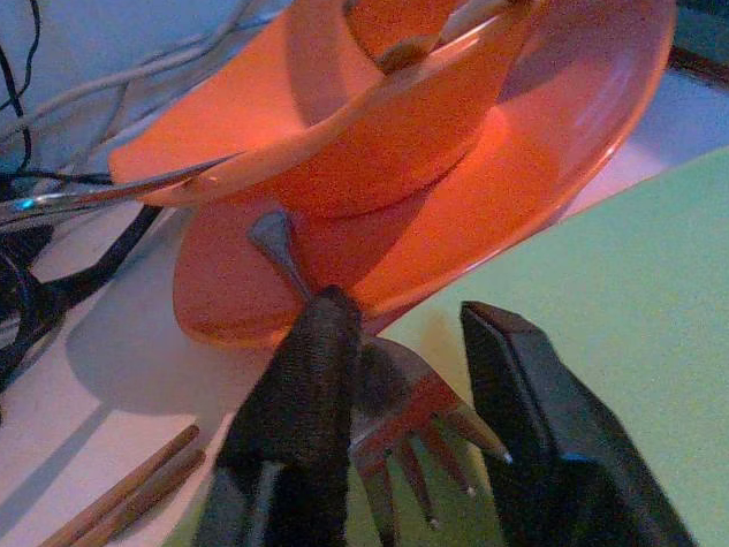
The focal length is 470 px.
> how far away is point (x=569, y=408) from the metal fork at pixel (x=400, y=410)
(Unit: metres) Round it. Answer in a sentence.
It's about 0.03 m.
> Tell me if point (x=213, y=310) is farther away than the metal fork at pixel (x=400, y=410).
yes
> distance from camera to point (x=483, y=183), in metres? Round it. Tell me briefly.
0.17 m or so.
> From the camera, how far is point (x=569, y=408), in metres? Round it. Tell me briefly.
Roughly 0.07 m from the viewpoint.
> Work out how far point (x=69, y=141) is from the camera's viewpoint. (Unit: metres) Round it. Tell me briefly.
Roughly 0.40 m.
